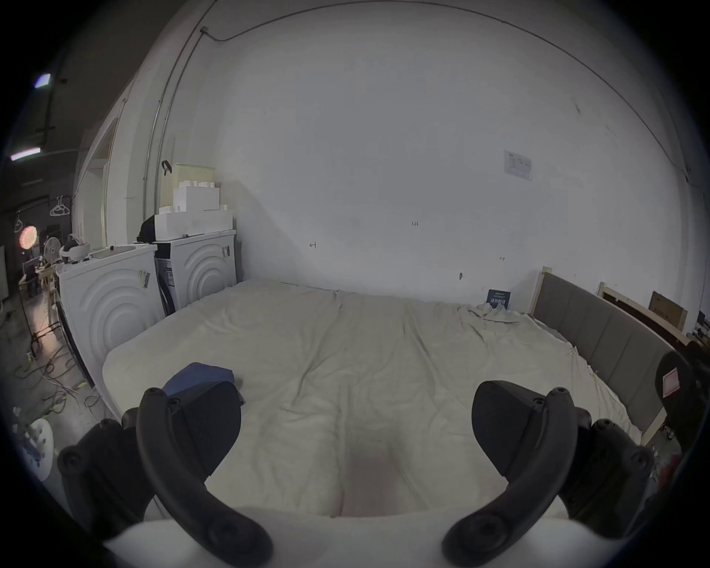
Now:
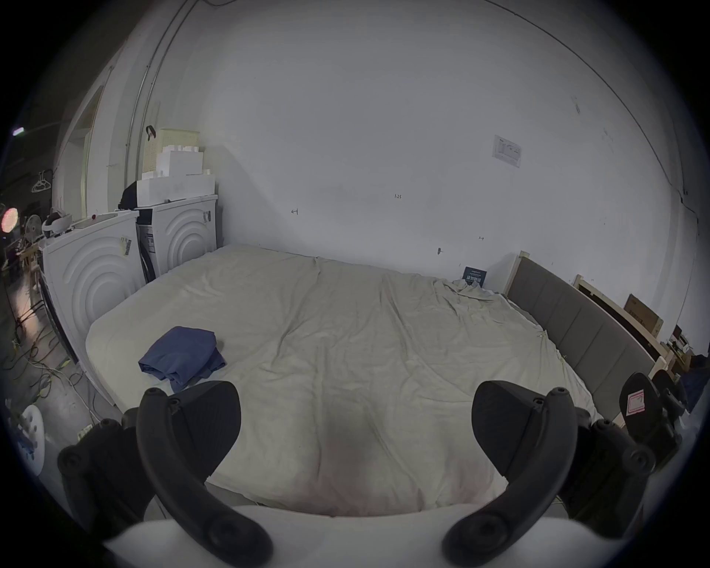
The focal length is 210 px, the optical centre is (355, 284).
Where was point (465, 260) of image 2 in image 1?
[487, 282]
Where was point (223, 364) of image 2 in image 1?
[242, 403]
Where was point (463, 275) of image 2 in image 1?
[487, 298]
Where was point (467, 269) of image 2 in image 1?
[491, 291]
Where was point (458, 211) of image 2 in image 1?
[476, 233]
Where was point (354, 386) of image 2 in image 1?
[379, 425]
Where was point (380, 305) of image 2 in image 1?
[404, 337]
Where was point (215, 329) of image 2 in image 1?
[234, 367]
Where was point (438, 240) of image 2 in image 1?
[459, 264]
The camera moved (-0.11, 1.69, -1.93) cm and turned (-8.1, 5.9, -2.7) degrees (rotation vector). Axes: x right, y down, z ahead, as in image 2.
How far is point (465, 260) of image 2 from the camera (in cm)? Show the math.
Match in image 1: (487, 282)
Lens distortion: too large to triangulate
Depth by eye ~ 129.1 cm
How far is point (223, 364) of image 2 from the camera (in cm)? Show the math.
Match in image 1: (242, 403)
Lens distortion: too large to triangulate
Depth by eye ~ 45.6 cm
